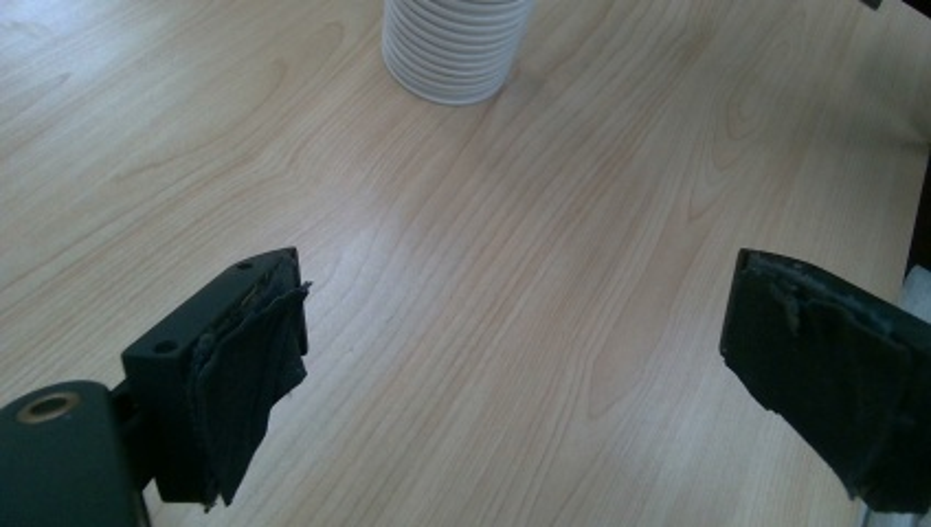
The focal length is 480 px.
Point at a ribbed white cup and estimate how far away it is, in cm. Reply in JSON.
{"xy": [451, 38], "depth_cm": 22.0}
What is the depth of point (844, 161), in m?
0.311
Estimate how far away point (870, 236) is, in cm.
28.8
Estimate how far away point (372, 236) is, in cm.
21.8
